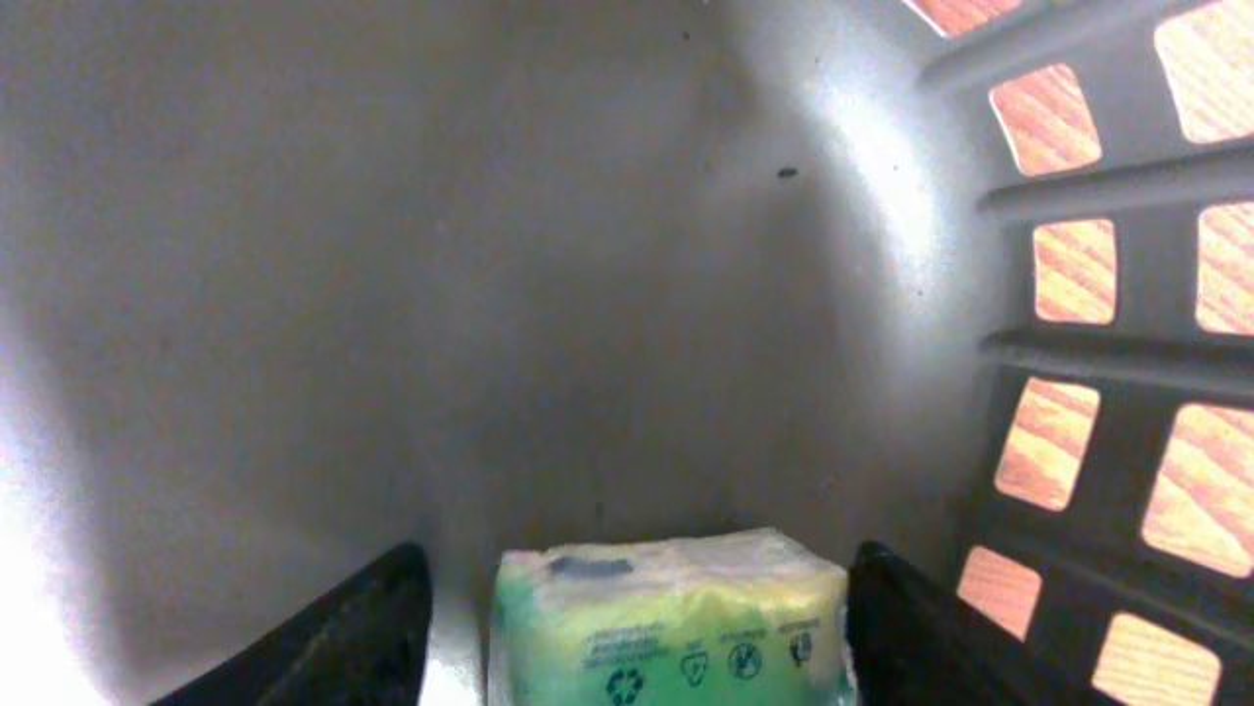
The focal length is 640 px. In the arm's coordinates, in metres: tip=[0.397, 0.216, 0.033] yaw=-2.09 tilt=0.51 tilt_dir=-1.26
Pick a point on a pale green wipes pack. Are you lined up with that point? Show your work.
Pale green wipes pack: pixel (680, 620)
Going straight down, the gripper lands at: (625, 579)
Offset right in the picture ≈ 0.000 m
Offset up in the picture ≈ 0.004 m
Picture right, in the arm's axes = (cos(yaw), sin(yaw)) = (cos(-2.09), sin(-2.09)) = (-0.496, -0.868)
Picture up, in the arm's axes = (-sin(yaw), cos(yaw)) = (0.868, -0.496)
Move = offset right × picture right + offset up × picture up = 0.000 × (-0.496, -0.868) + 0.004 × (0.868, -0.496) = (0.003, -0.002) m
New position = tip + move = (0.397, 0.216) + (0.003, -0.002) = (0.400, 0.214) m
Distance to move = √(0.003² + (-0.002)²) = 0.004 m
Lined up (within 0.02 m)? 0.004 < 0.02, so yes
